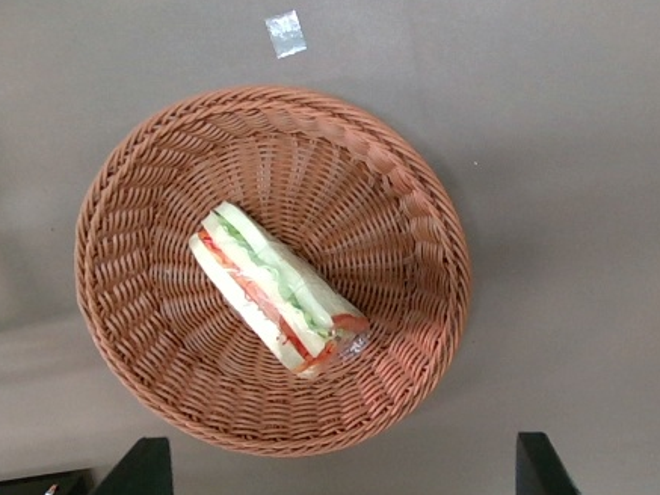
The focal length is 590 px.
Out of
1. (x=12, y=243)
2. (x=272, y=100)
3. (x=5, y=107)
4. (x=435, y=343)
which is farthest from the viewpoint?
(x=12, y=243)

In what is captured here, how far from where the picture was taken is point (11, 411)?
1.865 feet

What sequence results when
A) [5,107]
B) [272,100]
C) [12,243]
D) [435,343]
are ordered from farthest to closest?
1. [12,243]
2. [5,107]
3. [435,343]
4. [272,100]

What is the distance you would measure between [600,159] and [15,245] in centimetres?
48.9

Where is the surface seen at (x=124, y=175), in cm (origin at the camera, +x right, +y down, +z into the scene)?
(-14.6, -5.2, 43.3)

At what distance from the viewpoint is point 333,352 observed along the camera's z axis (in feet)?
1.268

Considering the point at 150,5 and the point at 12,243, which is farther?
the point at 12,243

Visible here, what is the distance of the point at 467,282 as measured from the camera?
0.424m

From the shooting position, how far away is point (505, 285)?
0.482 meters

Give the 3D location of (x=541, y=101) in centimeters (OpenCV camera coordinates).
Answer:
(16.4, -11.3, 43.7)

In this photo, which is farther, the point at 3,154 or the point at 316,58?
the point at 3,154

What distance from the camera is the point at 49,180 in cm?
49.9

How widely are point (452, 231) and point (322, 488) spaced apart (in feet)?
0.958

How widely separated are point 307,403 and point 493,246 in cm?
20.5

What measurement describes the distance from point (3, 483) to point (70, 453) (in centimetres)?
7.0

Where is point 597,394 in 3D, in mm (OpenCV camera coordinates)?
(237, 131, 502)

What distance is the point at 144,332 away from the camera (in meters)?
0.496

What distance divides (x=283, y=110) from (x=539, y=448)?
33.0 centimetres

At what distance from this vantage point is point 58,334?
540mm

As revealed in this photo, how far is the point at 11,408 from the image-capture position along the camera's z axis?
567mm

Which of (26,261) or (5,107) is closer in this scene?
(5,107)

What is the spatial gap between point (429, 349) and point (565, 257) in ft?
0.453

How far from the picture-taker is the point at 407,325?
0.480 meters
